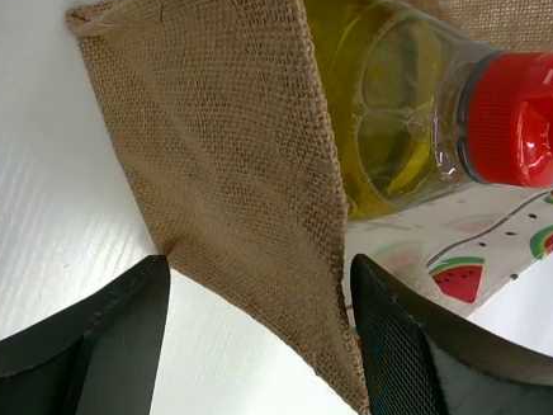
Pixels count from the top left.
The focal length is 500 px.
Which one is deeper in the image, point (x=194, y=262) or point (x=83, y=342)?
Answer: Point (x=194, y=262).
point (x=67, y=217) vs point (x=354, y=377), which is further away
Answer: Point (x=67, y=217).
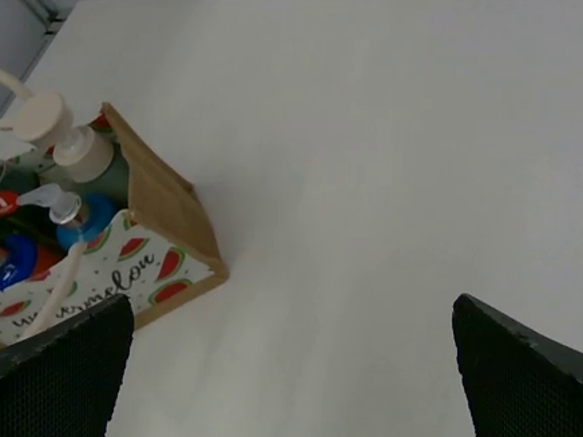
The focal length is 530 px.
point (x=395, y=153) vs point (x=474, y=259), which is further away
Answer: Point (x=395, y=153).
